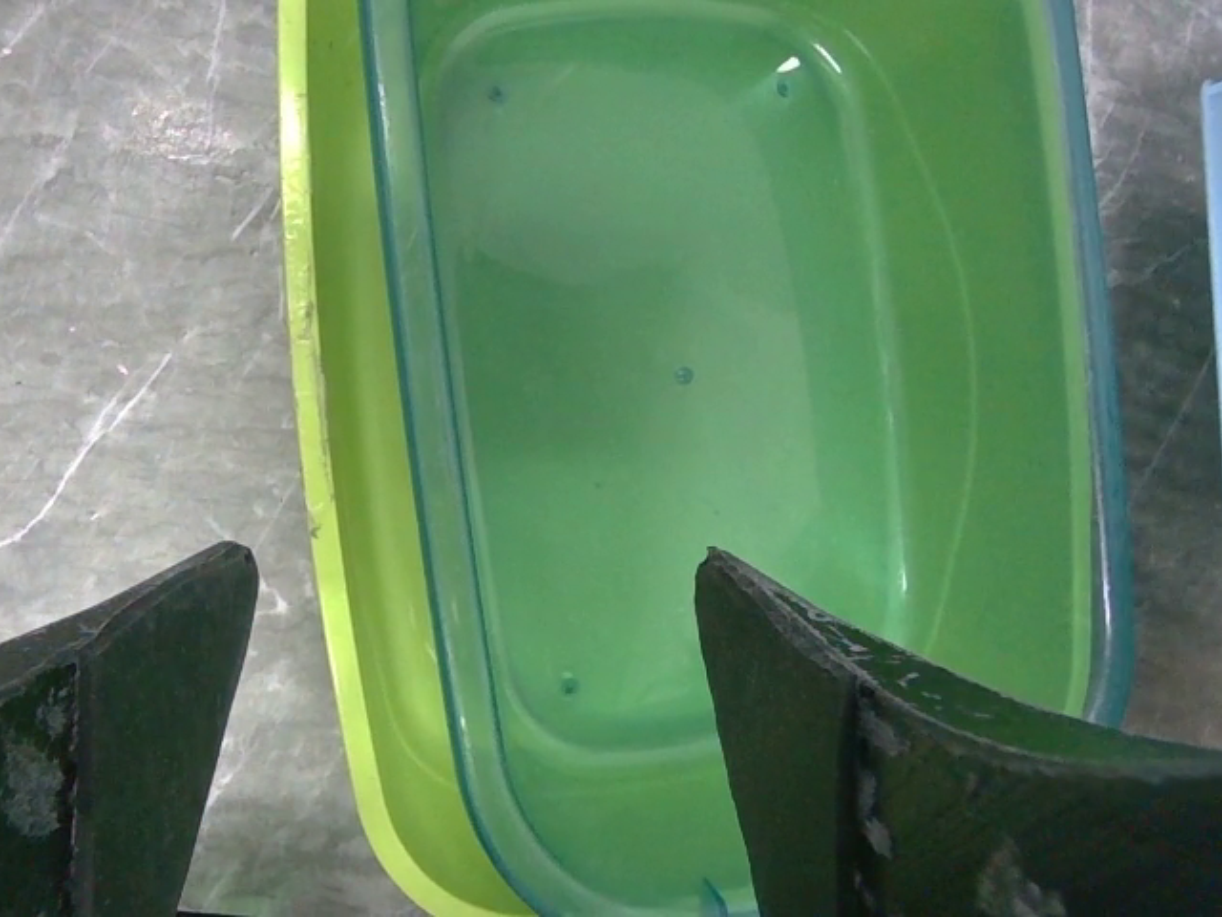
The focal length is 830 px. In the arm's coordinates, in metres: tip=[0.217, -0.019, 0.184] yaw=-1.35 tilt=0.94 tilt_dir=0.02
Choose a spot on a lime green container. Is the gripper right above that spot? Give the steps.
Lime green container: pixel (736, 333)
Going straight down, the gripper lands at: (372, 521)
Error right in the picture ≈ 0.155 m
Error up in the picture ≈ 0.081 m
Picture right, in the arm's axes = (cos(yaw), sin(yaw)) = (cos(-1.35), sin(-1.35)) = (0.219, -0.976)
Picture up, in the arm's axes = (-sin(yaw), cos(yaw)) = (0.976, 0.219)
Move = error right × picture right + error up × picture up = 0.155 × (0.219, -0.976) + 0.081 × (0.976, 0.219) = (0.113, -0.134) m
Target = tip + move = (0.217, -0.019) + (0.113, -0.134) = (0.330, -0.153) m
Distance to move = √(0.113² + (-0.134)²) = 0.175 m
Lined up (within 0.02 m)? 0.175 ≥ 0.02, so no
